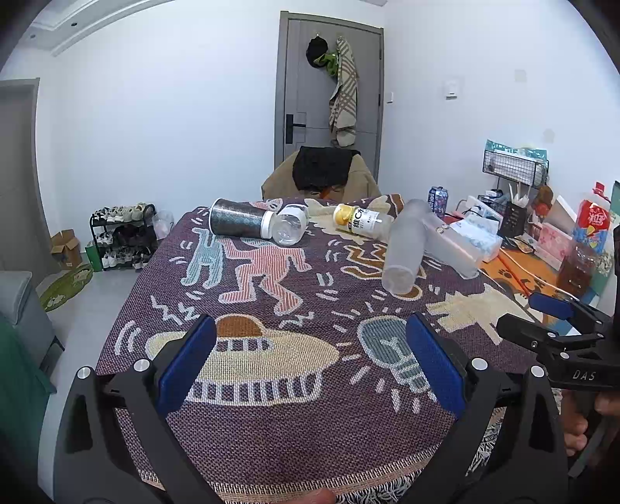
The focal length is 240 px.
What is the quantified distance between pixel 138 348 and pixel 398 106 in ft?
6.497

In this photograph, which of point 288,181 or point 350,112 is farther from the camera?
point 350,112

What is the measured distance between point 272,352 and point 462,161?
1302mm

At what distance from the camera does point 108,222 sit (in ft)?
4.674

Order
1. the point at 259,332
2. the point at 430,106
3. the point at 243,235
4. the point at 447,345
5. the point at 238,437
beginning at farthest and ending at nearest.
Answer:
the point at 430,106 → the point at 243,235 → the point at 259,332 → the point at 238,437 → the point at 447,345

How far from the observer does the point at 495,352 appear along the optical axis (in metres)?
0.231

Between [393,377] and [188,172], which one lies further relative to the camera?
[188,172]

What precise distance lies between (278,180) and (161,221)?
115.5cm

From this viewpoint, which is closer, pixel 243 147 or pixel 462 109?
pixel 462 109

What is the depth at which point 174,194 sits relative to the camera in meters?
1.688

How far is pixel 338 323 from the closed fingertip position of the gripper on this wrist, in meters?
0.185

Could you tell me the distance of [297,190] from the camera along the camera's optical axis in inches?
46.87

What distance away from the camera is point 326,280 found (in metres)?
0.395

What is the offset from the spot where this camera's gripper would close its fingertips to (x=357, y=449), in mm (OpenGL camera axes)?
(42, -142, -21)

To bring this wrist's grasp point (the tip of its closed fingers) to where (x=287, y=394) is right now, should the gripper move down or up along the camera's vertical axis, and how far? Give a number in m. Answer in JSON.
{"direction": "down", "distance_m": 0.112}

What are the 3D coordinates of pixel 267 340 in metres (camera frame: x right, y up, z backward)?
(-0.052, -0.111, -0.270)

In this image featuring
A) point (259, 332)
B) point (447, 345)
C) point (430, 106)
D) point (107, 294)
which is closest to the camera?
point (447, 345)

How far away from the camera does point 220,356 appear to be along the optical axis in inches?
9.27

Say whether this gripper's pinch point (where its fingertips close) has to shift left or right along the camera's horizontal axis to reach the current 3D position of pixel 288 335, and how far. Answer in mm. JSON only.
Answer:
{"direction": "left", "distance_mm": 26}

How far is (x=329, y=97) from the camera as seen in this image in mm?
1621

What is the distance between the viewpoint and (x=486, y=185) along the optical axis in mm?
900

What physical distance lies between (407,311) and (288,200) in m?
0.473

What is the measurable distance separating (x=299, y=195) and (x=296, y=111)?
2.935ft

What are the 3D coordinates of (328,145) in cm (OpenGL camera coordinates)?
(14.5, 82.7, -179.9)

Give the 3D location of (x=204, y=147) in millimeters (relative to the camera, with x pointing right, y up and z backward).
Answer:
(-817, 781, -1592)

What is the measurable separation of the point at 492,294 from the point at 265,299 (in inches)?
15.93

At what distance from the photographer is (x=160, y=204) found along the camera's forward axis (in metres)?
1.686
